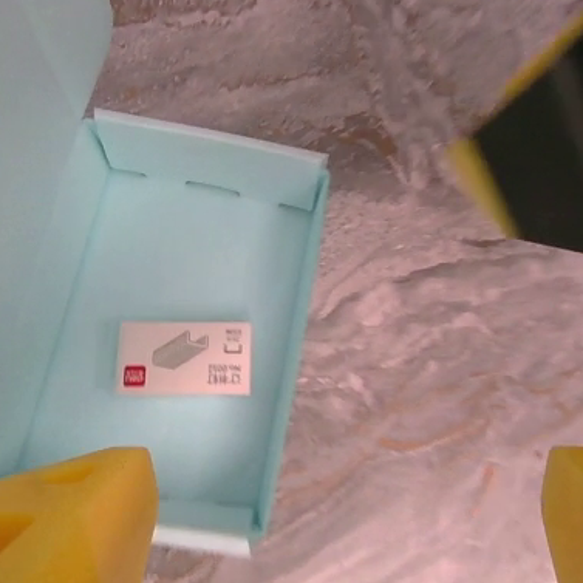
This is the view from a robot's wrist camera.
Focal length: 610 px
TCP advance needed to reach the box at [11, 228] - 119 millimeters
approach-axis distance from the jaw tips to the tag at [169, 359] - 136 millimeters
sideways alignment to the tag at [169, 359] - Left by 73 millimeters
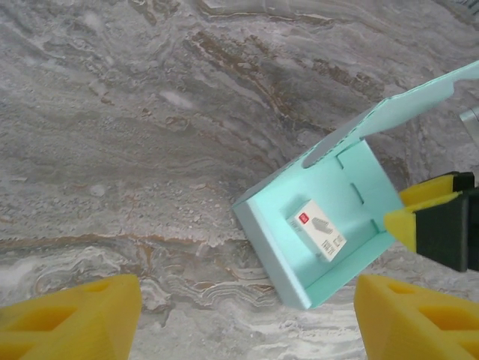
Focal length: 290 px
TCP advance needed to reach the small white staple box at [311, 224] - 163 millimeters
sideways alignment to the small white staple box at [311, 224] - Right by 61 millimeters
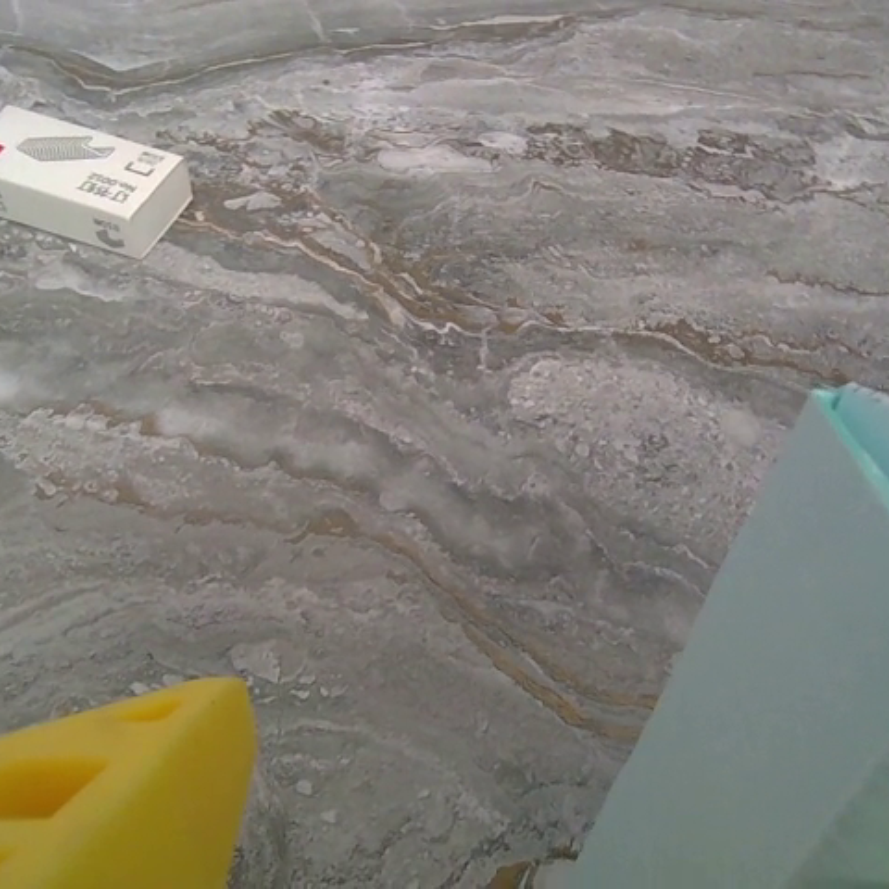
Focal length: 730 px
TCP advance needed to reach the box at [80, 184] - 134 millimeters
sideways alignment to the box at [80, 184] - Left by 109 millimeters
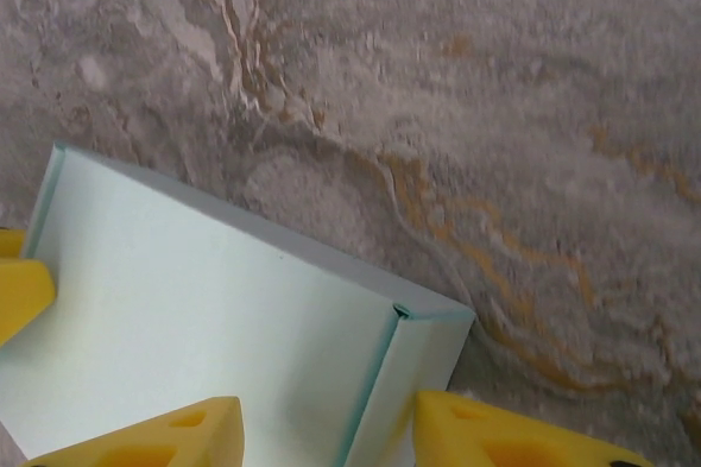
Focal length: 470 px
TCP advance needed to reach the paper box at [193, 301] - 35 millimeters
sideways alignment to the paper box at [193, 301] - Left by 35 millimeters
